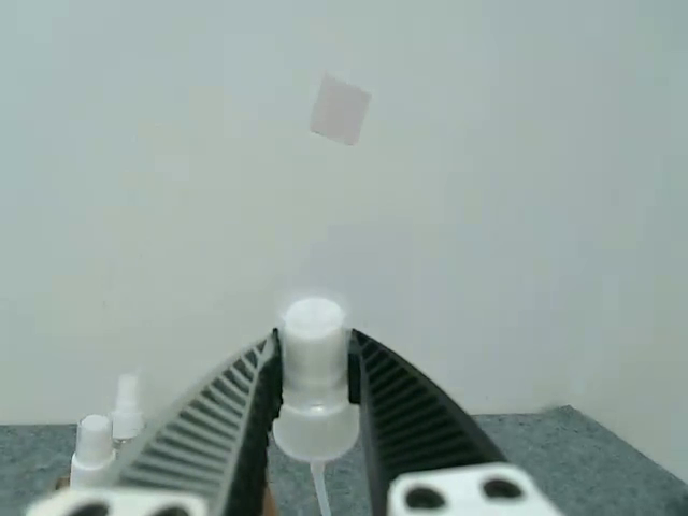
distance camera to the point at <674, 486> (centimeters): 63.9
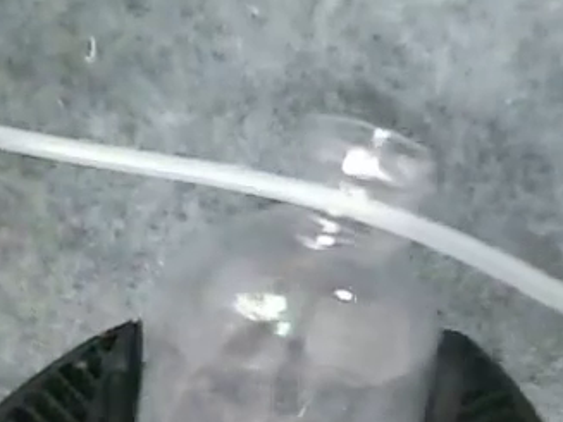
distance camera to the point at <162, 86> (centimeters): 12.7
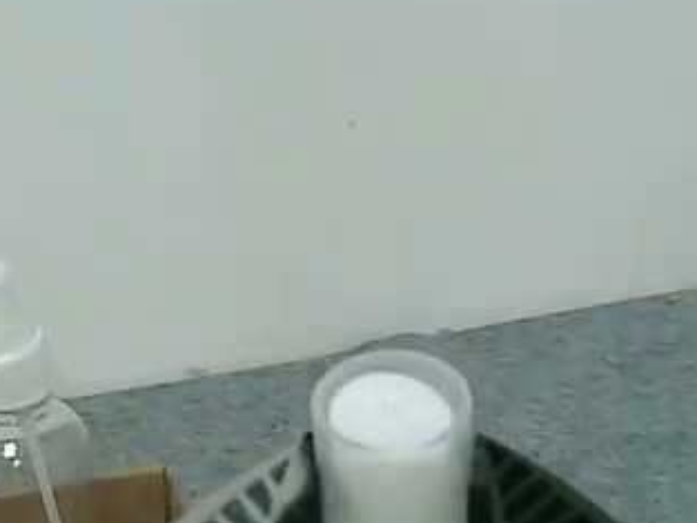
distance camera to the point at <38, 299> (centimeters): 50.0
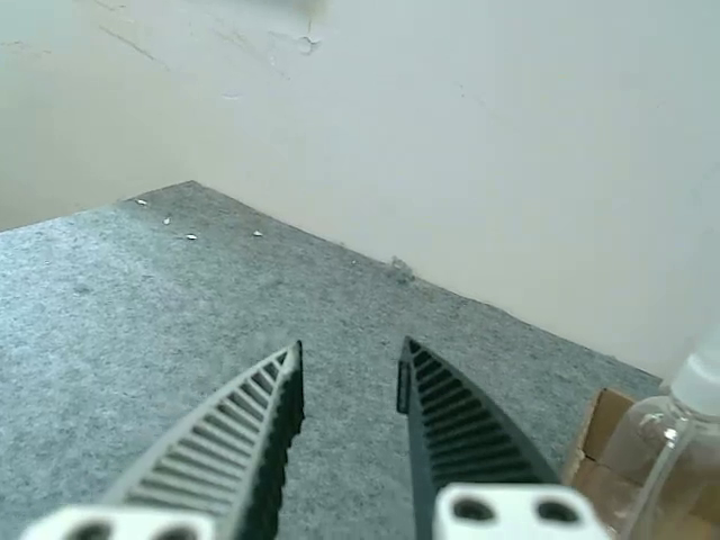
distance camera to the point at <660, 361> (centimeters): 44.1
